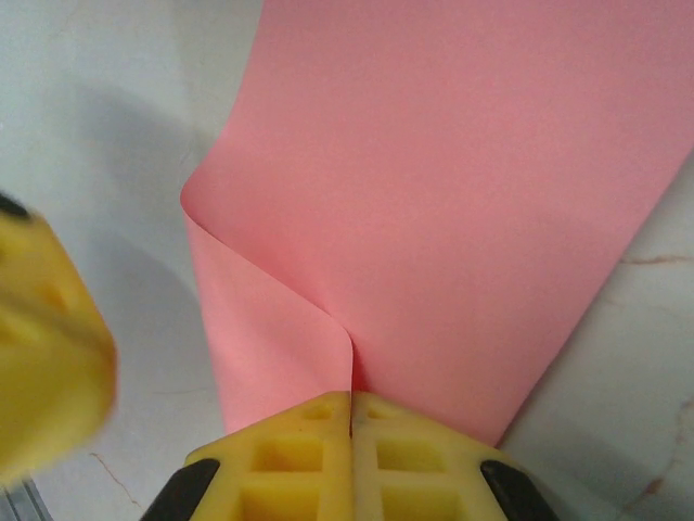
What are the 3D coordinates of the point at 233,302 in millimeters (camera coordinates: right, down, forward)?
(-31, 12, 118)

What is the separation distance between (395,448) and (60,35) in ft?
0.68

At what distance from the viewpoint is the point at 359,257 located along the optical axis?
0.09 meters

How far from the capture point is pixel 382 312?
90 millimetres

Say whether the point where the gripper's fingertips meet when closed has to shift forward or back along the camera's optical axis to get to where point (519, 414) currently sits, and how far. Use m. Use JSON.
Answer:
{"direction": "back", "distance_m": 0.019}

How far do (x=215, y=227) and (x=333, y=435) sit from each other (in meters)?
0.07

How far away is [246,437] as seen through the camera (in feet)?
0.23

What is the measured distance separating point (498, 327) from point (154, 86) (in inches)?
5.02

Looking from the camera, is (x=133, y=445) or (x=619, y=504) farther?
(x=133, y=445)

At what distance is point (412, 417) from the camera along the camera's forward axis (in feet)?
0.26

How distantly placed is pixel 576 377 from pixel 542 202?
2.9cm

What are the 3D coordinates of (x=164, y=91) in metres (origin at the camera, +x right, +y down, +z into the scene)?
(-0.057, -0.053, 0.134)

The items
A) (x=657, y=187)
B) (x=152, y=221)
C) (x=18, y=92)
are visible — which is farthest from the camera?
(x=18, y=92)

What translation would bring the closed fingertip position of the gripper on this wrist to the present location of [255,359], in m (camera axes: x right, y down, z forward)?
(-0.025, -0.007, 0.019)

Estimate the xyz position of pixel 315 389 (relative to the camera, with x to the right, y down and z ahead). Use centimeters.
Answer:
(-0.7, 3.0, 10.0)

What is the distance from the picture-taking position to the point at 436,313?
84 millimetres

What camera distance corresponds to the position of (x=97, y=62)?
6.25 inches

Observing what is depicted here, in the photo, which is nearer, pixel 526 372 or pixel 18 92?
pixel 526 372

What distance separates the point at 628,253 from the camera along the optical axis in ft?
0.21

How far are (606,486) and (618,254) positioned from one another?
37 mm

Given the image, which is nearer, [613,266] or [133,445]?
[613,266]

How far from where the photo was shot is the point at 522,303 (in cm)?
7.4

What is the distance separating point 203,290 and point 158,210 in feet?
0.11

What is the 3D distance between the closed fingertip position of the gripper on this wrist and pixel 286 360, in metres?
0.02

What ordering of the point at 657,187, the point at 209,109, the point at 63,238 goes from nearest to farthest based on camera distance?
the point at 657,187 → the point at 209,109 → the point at 63,238

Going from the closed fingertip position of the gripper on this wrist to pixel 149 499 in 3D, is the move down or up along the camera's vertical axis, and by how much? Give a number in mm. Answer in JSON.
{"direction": "down", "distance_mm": 54}

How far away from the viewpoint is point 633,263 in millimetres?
64
